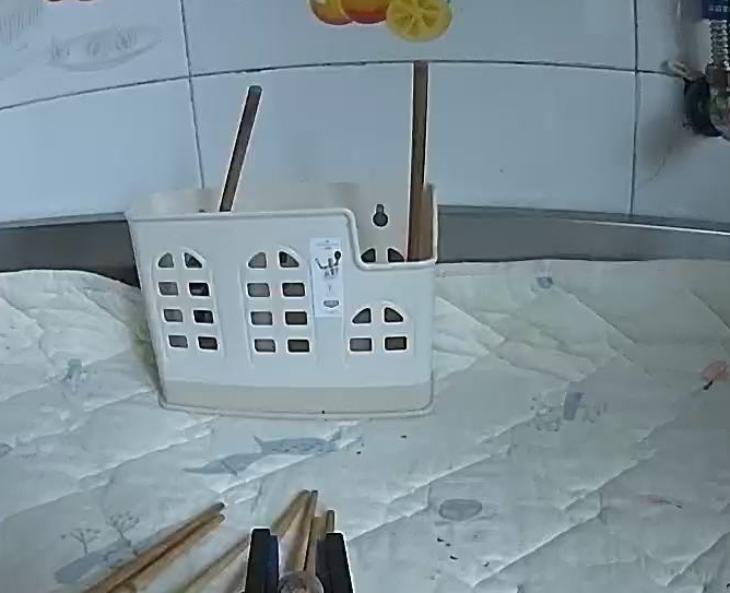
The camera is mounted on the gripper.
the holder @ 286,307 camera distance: 16.3 in.
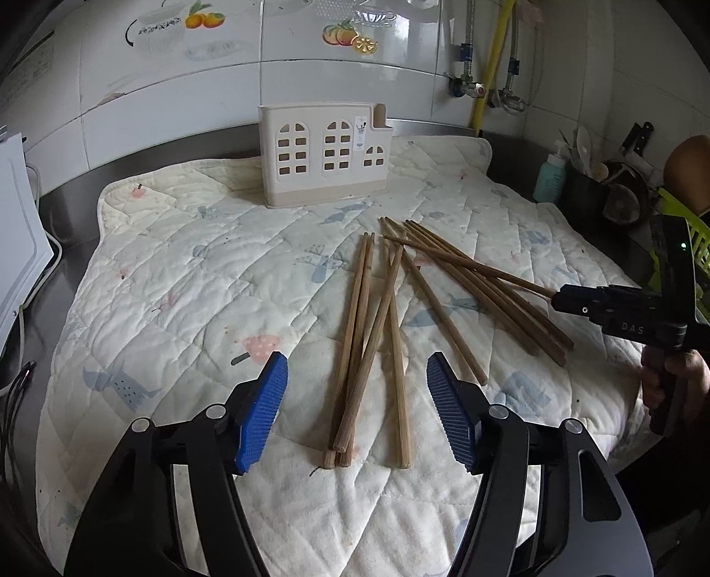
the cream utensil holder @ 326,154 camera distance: 13.3 in.
